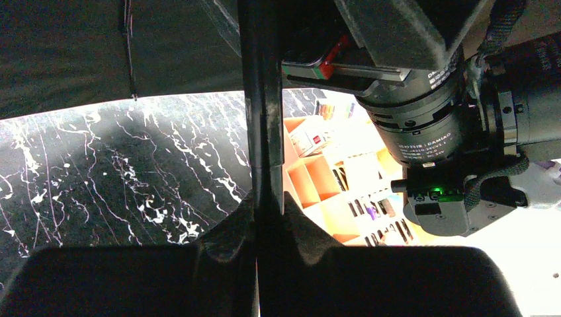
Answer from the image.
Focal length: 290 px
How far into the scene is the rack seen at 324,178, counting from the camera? Approx. 530mm
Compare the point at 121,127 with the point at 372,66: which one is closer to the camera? The point at 372,66
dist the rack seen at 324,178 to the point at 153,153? Approx. 301mm
